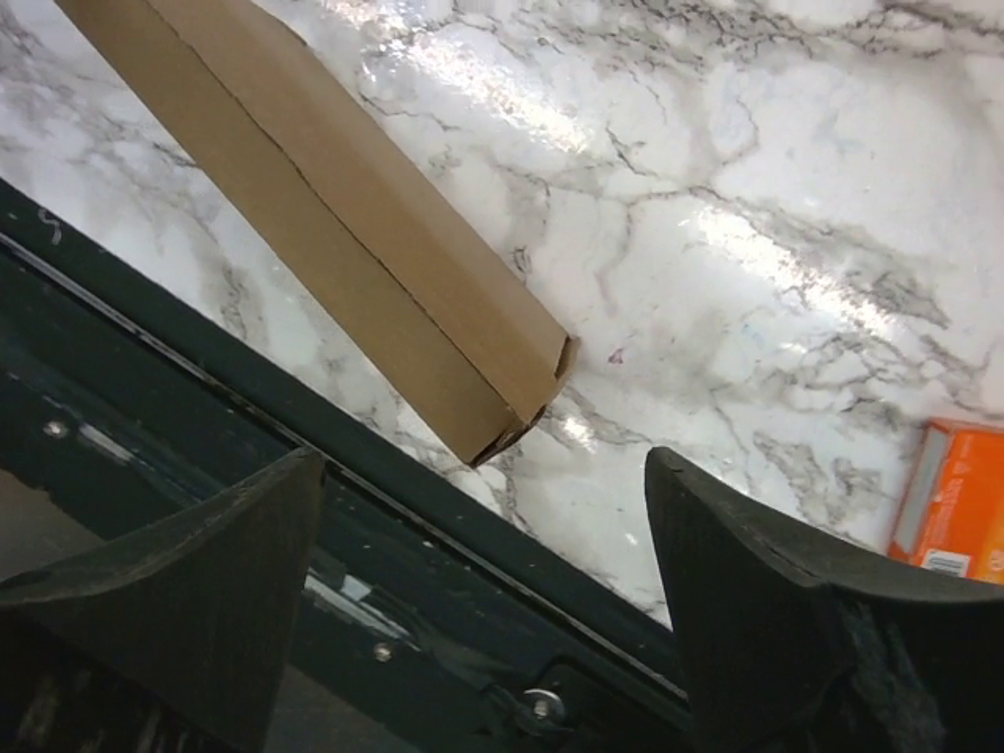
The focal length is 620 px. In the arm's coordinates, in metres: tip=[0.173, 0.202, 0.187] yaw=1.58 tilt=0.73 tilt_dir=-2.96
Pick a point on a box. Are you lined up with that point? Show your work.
Box: at (949, 526)
Where the gripper would land if it went straight down: (505, 425)
Gap right in the image ≈ 0.188 m
Gap up in the image ≈ -0.070 m
Image right, in the arm's axes = (cos(yaw), sin(yaw)) = (cos(1.58), sin(1.58)) = (-0.009, 1.000)
Image up, in the arm's axes = (-sin(yaw), cos(yaw)) = (-1.000, -0.009)
Move = gap right × image right + gap up × image up = 0.188 × (-0.009, 1.000) + (-0.070) × (-1.000, -0.009) = (0.068, 0.189) m
Goal = tip + move = (0.173, 0.202) + (0.068, 0.189) = (0.241, 0.391) m
Length of the move = √(0.068² + 0.189²) = 0.201 m
Lined up (within 0.02 m)? 0.201 ≥ 0.02, so no
